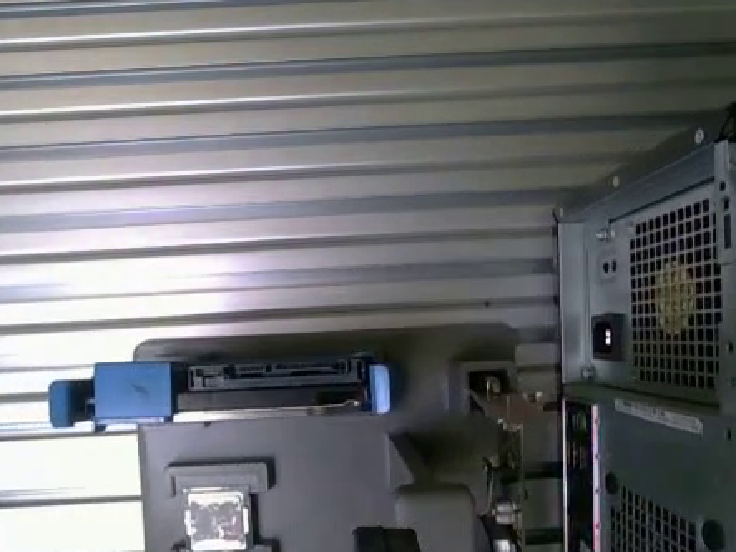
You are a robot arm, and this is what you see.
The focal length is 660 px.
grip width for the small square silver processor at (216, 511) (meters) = 0.036
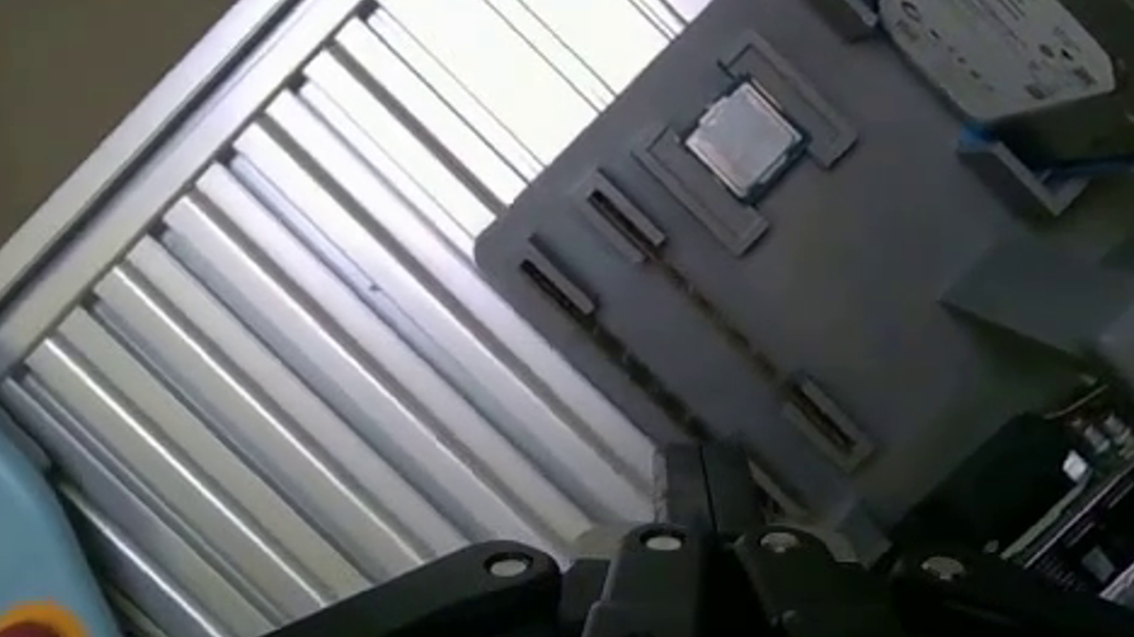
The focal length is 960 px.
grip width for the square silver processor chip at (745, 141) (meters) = 0.035
